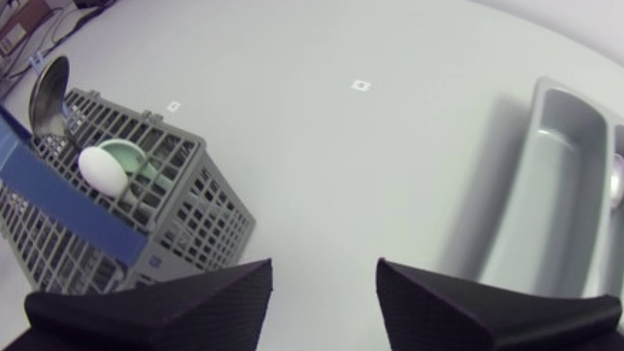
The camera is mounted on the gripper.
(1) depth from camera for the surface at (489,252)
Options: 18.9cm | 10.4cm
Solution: 18.9cm
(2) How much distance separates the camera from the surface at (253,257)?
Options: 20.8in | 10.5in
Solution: 10.5in
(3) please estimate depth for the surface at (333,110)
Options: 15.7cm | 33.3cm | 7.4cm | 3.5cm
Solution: 33.3cm
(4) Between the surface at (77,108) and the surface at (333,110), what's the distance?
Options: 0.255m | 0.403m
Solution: 0.255m
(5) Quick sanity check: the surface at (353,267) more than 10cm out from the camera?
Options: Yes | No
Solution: Yes
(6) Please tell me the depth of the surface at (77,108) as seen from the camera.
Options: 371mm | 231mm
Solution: 231mm
